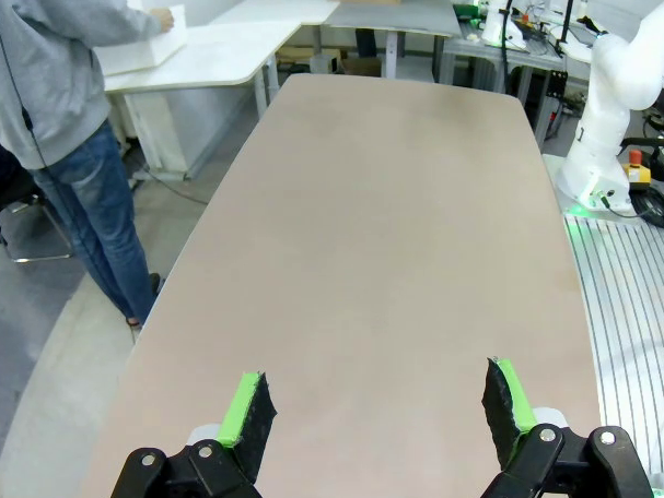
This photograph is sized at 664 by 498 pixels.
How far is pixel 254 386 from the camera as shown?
0.387 ft

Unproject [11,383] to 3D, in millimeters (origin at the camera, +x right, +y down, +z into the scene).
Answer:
(-1514, 623, 1349)

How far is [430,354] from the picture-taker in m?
0.46

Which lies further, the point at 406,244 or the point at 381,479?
the point at 406,244

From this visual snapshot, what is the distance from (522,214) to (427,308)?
265 mm

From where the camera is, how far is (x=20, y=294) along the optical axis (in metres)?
1.70

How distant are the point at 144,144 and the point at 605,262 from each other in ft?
7.72

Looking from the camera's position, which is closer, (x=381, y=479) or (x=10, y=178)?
(x=381, y=479)

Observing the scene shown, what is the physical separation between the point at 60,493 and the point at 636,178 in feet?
7.17

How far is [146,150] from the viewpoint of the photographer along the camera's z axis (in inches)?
86.80

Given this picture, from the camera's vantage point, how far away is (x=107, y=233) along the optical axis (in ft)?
3.62

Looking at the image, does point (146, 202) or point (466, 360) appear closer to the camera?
point (466, 360)

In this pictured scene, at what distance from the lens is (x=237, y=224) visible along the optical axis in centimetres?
61.6

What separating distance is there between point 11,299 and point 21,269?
22.2 cm

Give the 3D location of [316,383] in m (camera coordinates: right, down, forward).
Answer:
(-0.018, 0.155, 0.437)

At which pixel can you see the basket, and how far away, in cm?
[146,49], 110.2 cm

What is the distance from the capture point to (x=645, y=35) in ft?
1.65

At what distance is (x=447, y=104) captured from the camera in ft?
2.86
